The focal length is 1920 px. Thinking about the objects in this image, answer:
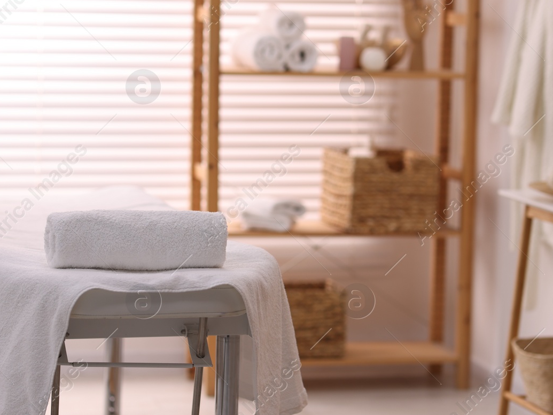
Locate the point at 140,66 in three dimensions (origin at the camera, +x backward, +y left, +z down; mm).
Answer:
(-6802, 483, -501)

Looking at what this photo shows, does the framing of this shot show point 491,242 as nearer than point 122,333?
No

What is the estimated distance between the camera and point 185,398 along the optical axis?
6305mm

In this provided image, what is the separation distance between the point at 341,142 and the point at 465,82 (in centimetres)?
75

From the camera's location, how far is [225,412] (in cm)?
319

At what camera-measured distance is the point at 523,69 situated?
19.2ft

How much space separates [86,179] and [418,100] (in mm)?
1342

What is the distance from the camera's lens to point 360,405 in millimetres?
6316

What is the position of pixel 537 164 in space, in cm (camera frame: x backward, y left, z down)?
(-583, -79, -13)

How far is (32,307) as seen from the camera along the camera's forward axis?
291cm

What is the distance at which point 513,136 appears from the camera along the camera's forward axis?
6.03 metres

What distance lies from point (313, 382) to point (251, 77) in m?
1.16

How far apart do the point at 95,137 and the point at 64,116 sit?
5.7 inches

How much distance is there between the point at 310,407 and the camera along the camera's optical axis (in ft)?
20.4

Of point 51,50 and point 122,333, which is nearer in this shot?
point 122,333

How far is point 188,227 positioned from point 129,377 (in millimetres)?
3641

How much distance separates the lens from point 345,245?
7.19m

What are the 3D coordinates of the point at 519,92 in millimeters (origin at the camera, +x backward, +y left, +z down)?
(-5863, -740, -351)

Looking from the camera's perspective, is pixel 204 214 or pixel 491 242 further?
pixel 491 242

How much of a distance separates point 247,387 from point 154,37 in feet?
11.4

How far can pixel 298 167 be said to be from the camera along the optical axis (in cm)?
707
